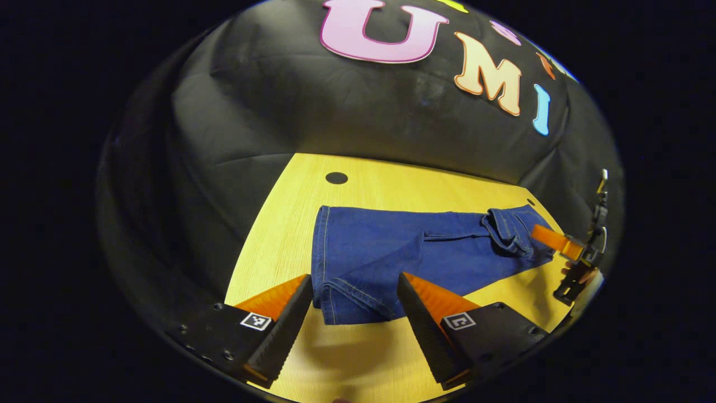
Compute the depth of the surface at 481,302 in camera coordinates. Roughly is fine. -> 20 cm.
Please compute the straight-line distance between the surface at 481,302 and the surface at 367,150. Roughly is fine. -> 50 cm.
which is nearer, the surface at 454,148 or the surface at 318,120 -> The surface at 318,120.
